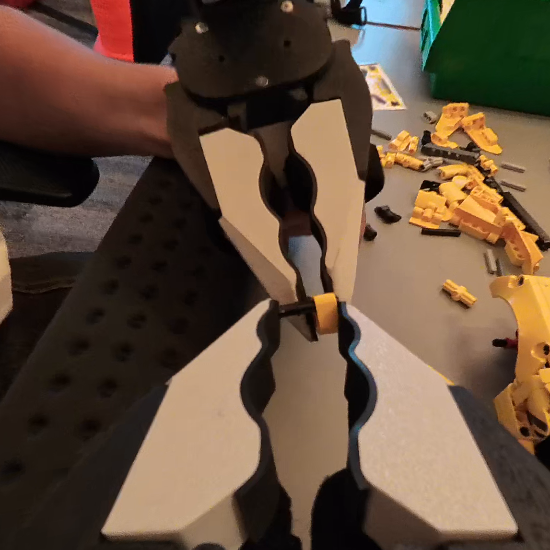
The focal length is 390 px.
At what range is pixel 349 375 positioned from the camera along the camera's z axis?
10.2 centimetres

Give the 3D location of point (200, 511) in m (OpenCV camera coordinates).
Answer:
(-0.013, 0.040, 0.061)

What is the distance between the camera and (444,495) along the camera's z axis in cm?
5.9

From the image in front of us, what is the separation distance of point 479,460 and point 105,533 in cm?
6.8

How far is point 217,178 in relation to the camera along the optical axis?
0.180 meters

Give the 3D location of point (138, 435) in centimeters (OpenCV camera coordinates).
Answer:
(-2.8, 3.4, 7.9)

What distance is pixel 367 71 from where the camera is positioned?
20.79 inches

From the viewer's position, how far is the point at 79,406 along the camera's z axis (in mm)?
182

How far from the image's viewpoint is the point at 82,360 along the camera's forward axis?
7.88 inches

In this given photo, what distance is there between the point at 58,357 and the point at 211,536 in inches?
6.76

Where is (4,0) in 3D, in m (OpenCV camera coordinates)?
(-1.516, -1.505, 2.749)

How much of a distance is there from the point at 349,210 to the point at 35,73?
299 mm

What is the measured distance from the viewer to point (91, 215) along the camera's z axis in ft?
4.766

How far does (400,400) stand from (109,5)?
2.470 meters

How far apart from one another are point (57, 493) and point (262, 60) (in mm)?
188

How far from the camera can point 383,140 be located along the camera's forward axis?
41.3 centimetres

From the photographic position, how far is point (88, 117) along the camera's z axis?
34.5cm
